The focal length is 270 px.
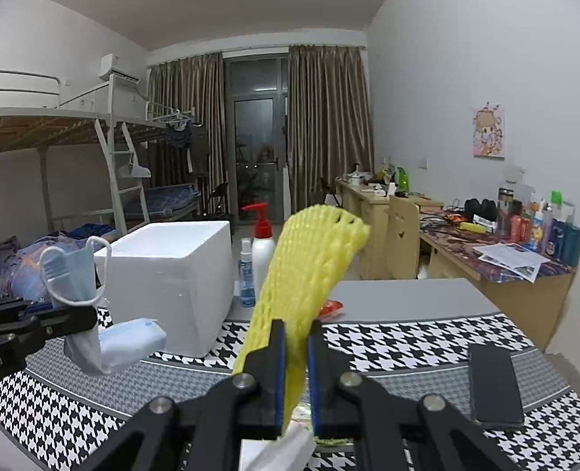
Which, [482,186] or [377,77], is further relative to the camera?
[377,77]

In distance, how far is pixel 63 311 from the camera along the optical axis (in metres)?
0.123

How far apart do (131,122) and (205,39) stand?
243.9 centimetres

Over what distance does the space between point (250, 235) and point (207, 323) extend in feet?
10.763

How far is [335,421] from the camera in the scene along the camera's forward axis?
6.2 cm

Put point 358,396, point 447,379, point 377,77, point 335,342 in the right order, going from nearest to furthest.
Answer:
point 358,396, point 447,379, point 335,342, point 377,77

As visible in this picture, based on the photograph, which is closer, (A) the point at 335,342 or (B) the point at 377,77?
(A) the point at 335,342

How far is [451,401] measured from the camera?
0.245m

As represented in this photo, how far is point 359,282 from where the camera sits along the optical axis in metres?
0.580

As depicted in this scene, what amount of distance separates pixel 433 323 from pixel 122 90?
165.01 inches

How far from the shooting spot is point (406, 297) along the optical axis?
0.510m

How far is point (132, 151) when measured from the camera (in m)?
1.875

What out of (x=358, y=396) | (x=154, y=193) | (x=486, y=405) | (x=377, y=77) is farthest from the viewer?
(x=154, y=193)

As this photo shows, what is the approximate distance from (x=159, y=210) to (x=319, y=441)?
3204mm

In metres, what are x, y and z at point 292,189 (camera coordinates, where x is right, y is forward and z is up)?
(0.030, 3.826, 0.657)

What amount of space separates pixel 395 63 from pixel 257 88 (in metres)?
2.071

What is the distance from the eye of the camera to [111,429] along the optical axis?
20.4 centimetres

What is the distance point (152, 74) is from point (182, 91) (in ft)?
2.354

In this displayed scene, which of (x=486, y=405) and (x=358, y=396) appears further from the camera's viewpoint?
(x=486, y=405)

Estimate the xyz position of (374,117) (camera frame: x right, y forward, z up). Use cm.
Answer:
(115.4, 343.2, 167.1)

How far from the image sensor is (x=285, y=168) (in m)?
3.890

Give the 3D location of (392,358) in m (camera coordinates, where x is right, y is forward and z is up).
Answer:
(0.146, 0.340, -0.173)

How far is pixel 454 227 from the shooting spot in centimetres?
105.7
